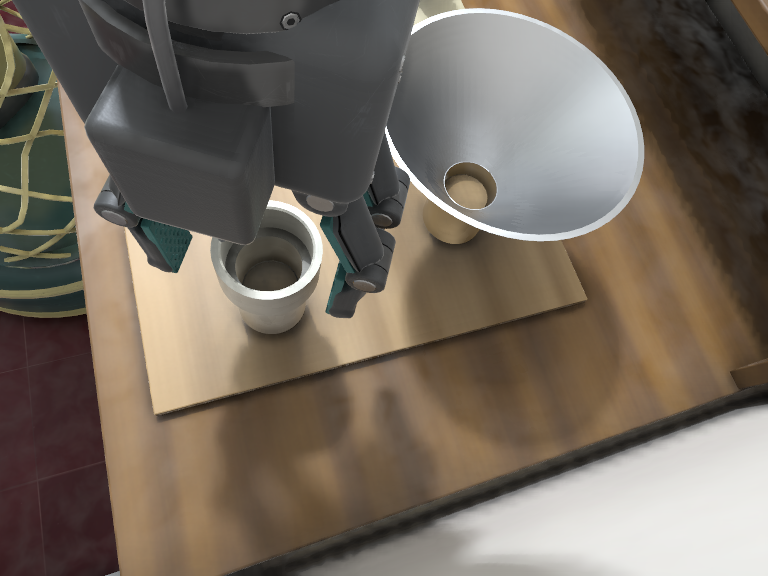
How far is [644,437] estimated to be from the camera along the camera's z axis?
15.38 inches

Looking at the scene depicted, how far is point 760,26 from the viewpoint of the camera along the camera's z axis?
0.983ft

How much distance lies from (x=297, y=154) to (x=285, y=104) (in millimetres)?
18

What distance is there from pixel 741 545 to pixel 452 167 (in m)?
0.261

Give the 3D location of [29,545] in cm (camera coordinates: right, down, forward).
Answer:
(-64.3, 46.7, 92.1)

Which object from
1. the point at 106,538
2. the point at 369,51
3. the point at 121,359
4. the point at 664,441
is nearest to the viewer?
the point at 369,51

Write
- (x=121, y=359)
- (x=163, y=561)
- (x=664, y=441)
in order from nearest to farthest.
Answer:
(x=163, y=561)
(x=121, y=359)
(x=664, y=441)

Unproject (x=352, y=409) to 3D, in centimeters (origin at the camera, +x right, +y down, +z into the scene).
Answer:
(-2.0, 7.6, 31.9)

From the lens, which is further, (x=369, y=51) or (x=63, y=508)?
(x=63, y=508)

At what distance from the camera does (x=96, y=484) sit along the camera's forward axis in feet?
3.194

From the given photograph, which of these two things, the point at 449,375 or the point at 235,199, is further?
the point at 449,375

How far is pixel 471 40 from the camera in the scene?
0.300 meters

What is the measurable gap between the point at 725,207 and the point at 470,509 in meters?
0.337

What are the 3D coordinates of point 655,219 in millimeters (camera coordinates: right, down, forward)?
(223, -56, 416)

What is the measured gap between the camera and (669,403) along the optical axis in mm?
359

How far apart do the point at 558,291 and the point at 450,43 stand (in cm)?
18.5

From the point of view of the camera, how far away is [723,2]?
51.9 centimetres

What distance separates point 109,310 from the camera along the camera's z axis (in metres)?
0.315

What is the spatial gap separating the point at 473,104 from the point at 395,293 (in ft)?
0.432

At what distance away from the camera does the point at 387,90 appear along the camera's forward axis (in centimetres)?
10.4

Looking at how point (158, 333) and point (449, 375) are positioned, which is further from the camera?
point (449, 375)

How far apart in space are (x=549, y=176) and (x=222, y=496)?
270mm

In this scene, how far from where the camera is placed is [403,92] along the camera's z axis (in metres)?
0.281
